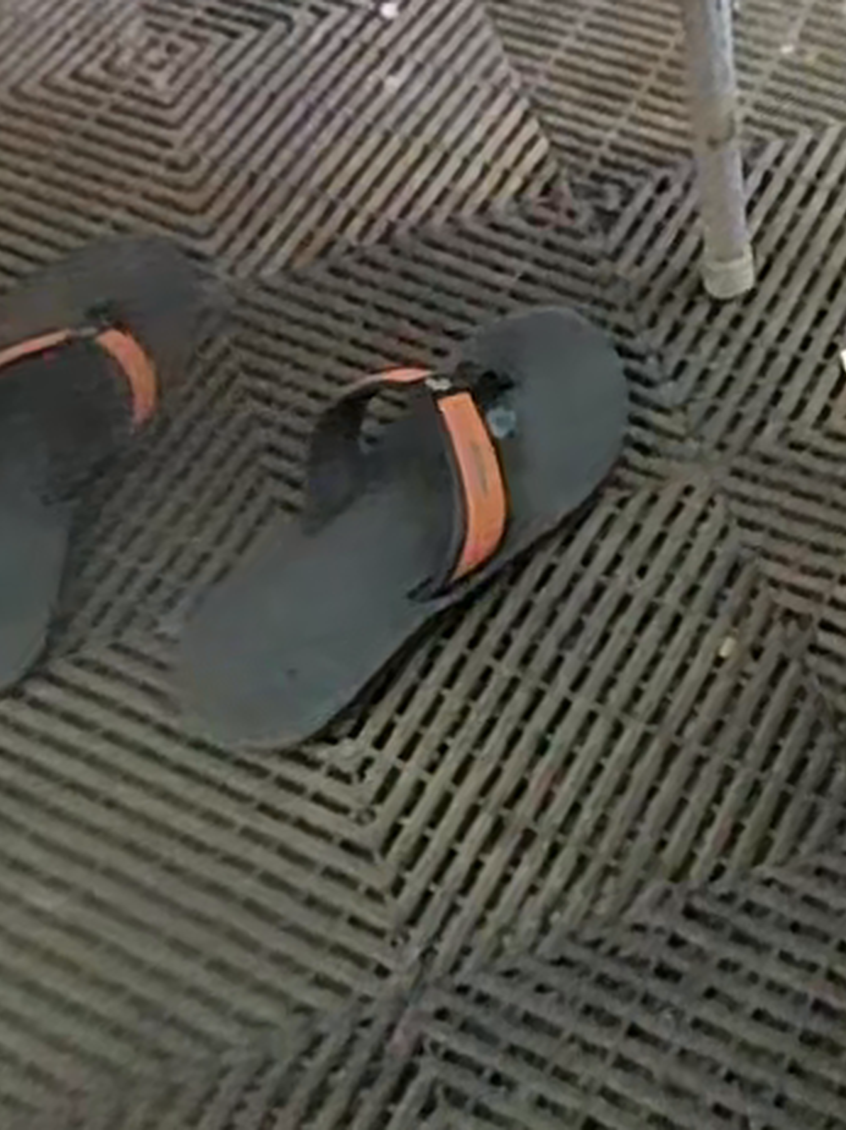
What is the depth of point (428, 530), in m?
0.67
